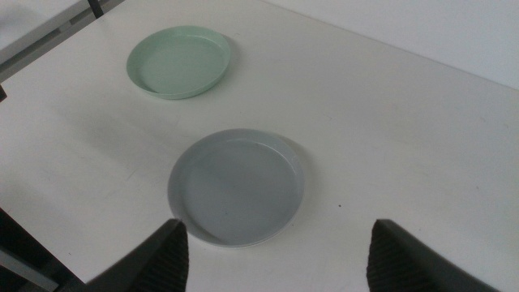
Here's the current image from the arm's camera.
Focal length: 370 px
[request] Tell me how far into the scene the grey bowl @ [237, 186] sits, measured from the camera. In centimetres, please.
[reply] 50.4
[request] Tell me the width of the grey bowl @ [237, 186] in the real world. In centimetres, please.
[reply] 18.2
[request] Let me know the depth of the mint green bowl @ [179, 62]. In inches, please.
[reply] 26.3
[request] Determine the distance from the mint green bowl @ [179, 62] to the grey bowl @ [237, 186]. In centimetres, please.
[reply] 28.9
